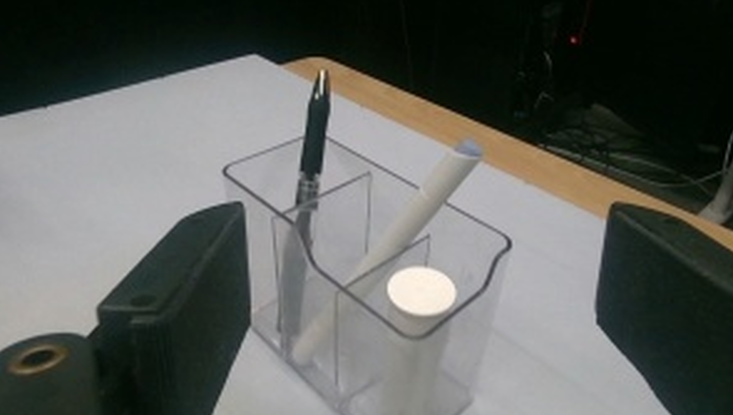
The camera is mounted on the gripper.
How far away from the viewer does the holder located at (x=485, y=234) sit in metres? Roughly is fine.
The camera is 0.23 m from the holder located at (x=485, y=234).

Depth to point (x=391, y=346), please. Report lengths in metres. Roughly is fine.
Roughly 0.20 m from the viewpoint.

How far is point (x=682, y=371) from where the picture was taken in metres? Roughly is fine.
Somewhere near 0.08 m.

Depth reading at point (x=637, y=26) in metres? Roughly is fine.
Maybe 1.80 m.

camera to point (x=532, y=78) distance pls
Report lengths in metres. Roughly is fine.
Maybe 1.93 m.

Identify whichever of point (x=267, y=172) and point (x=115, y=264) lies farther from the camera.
Point (x=115, y=264) is more distant.

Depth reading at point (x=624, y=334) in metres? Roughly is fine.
Point (x=624, y=334) sits about 0.09 m away.

